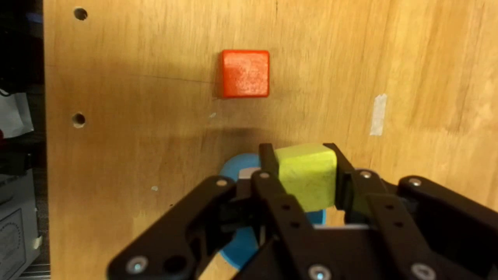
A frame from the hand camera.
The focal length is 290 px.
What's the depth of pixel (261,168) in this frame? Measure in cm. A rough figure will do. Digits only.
14
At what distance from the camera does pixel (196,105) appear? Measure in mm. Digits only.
245
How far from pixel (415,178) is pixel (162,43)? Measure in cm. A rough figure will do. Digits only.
20
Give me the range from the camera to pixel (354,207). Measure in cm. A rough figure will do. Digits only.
12
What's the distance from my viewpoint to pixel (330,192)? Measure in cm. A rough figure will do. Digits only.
15
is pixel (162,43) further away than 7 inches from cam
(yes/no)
Yes
